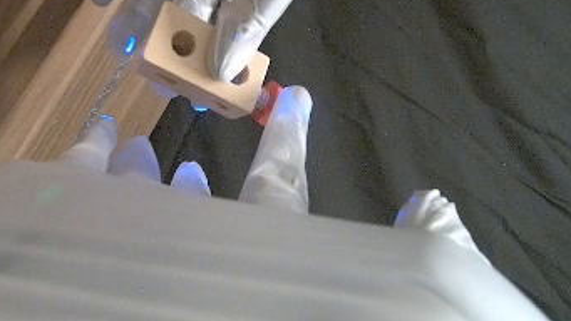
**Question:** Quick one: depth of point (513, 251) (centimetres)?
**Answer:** 73.9

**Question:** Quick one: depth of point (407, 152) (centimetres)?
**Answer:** 71.3

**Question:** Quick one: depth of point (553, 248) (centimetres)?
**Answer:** 75.3

